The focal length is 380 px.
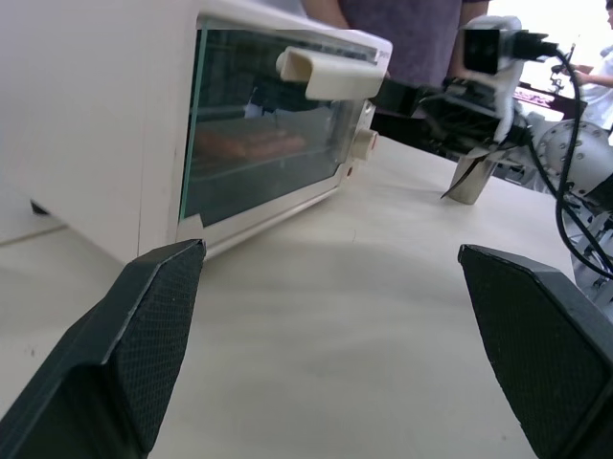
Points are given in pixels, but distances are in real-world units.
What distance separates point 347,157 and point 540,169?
200mm

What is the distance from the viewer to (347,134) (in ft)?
1.39

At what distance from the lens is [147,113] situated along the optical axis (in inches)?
7.83

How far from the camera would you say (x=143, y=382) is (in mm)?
65

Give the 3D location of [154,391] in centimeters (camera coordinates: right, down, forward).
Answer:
(-2.8, 3.0, 7.0)

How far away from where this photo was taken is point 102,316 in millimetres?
63

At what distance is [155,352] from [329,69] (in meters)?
0.23

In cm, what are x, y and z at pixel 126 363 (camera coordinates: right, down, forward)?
(-2.9, 2.1, 6.0)

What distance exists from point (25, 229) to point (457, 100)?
1.218ft

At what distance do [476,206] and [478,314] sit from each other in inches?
22.50

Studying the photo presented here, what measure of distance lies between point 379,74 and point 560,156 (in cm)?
18.5

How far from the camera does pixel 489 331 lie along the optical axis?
8.6 cm

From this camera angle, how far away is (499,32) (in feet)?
0.96

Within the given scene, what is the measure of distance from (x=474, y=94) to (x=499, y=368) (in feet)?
1.02

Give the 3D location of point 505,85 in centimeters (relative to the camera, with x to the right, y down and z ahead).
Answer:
(16.8, -12.3, 31.4)

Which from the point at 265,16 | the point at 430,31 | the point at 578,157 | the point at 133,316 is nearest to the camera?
the point at 133,316

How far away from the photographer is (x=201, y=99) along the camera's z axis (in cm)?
20.9

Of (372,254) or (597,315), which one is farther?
(372,254)

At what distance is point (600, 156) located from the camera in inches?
12.94

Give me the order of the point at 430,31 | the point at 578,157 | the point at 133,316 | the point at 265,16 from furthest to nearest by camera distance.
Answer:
1. the point at 430,31
2. the point at 578,157
3. the point at 265,16
4. the point at 133,316

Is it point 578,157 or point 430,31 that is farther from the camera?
point 430,31

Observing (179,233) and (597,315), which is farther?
(179,233)

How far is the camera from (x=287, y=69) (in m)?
0.24
